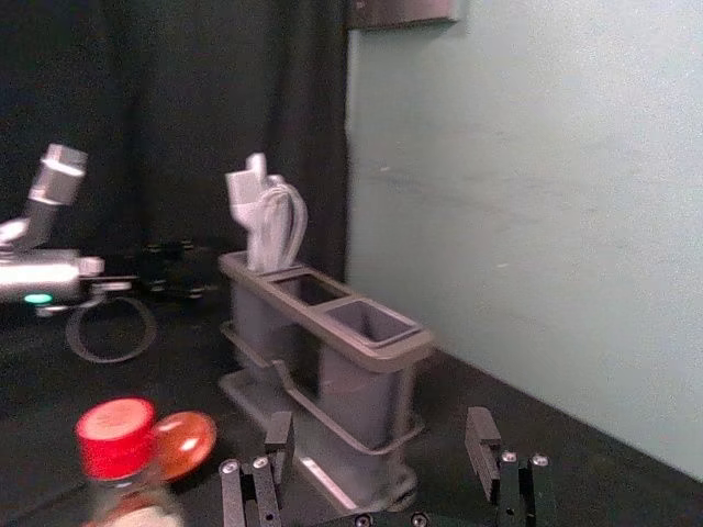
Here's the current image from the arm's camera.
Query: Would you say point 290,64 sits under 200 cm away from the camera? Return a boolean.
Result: True
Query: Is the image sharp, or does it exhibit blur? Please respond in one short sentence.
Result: The image exhibits noticeable blur.
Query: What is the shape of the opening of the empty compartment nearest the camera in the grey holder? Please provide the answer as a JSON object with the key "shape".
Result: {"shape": "rectangular"}
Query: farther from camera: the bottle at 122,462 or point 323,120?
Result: That's point 323,120.
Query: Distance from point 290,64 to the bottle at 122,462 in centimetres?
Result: Somewhere around 92.7 cm.
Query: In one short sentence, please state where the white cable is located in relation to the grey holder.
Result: The white cable is in the rear compartment of the grey holder.
